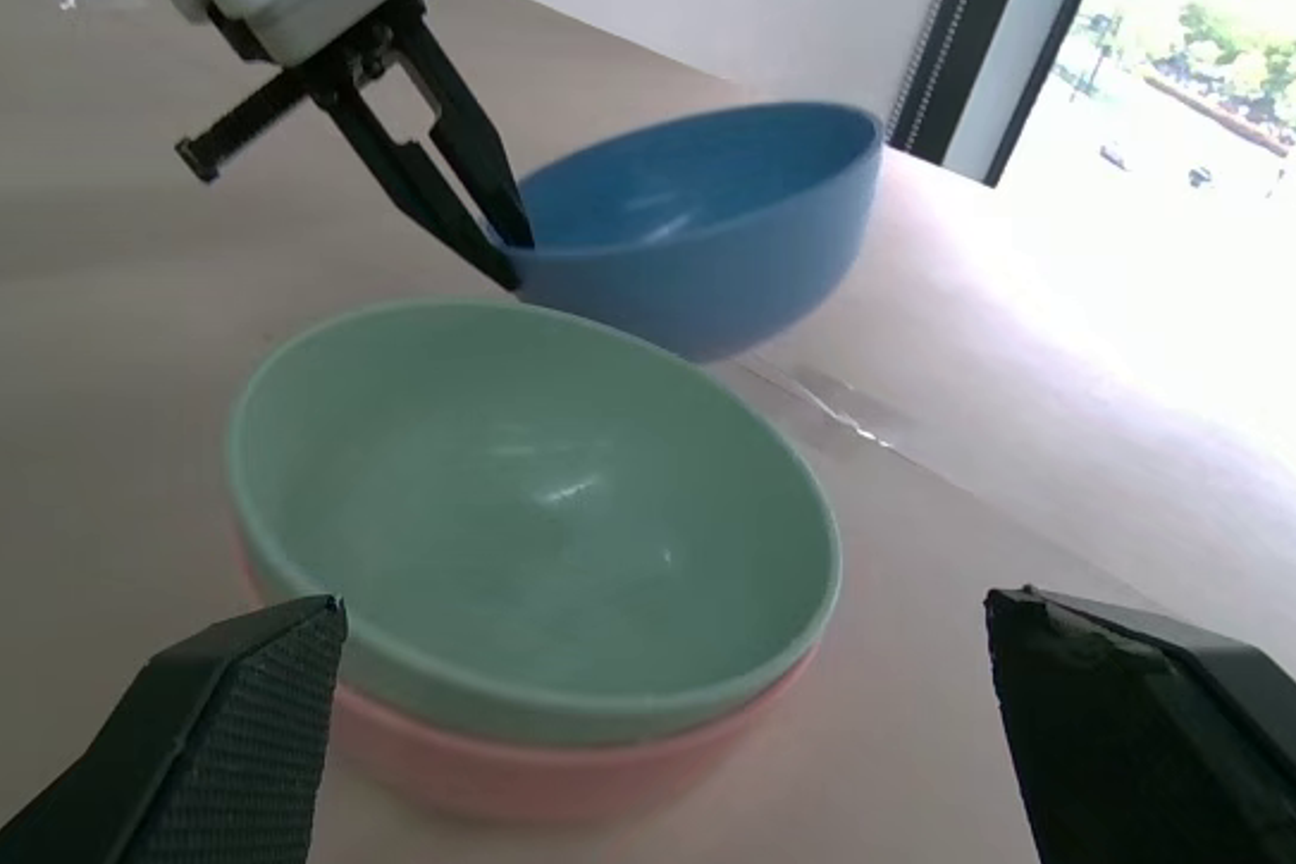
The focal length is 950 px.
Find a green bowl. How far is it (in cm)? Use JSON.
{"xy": [574, 545], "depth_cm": 27.0}
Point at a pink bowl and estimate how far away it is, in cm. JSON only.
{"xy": [483, 779], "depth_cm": 19.5}
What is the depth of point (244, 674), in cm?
7.6
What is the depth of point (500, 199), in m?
0.307
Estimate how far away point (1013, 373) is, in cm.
44.4
